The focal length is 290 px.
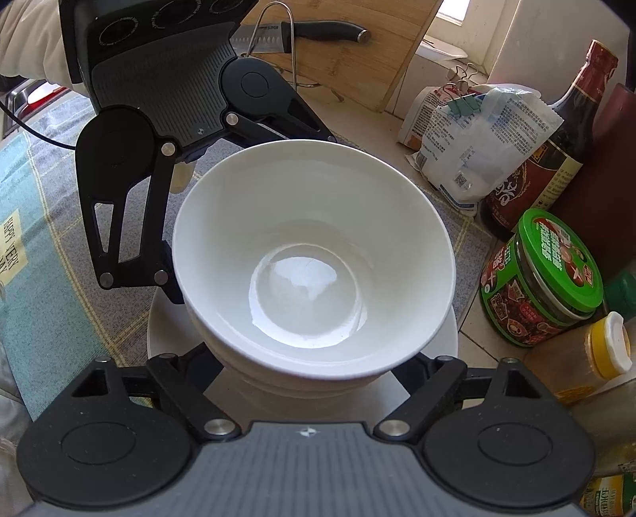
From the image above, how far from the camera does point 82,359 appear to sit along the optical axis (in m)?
0.167

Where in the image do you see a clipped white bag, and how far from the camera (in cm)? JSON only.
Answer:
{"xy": [477, 146], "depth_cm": 23.0}

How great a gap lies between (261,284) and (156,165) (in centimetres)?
7.8

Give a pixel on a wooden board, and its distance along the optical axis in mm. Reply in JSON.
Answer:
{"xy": [357, 67], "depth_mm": 266}

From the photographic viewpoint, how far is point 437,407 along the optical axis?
6.5cm

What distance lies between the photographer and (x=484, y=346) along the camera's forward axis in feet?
0.675

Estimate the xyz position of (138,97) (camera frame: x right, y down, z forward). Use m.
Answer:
(-0.083, -0.086, 0.110)

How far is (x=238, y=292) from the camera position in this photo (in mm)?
126

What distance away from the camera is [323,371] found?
77 millimetres

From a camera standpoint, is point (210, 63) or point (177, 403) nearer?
point (177, 403)

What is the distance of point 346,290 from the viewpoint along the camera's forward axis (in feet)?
0.429

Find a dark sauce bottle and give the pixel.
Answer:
(552, 158)

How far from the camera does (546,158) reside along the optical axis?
0.596 feet

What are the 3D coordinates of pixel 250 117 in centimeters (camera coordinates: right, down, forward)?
(-3.2, -8.7, 14.9)

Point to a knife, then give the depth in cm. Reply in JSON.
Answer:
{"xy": [306, 35], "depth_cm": 26.9}

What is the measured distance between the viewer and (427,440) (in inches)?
1.94

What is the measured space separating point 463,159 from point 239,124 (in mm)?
218

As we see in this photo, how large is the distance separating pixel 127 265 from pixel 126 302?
0.095 m

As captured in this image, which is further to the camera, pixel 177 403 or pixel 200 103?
pixel 200 103

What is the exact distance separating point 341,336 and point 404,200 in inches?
2.45

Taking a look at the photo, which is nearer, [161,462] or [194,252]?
[161,462]
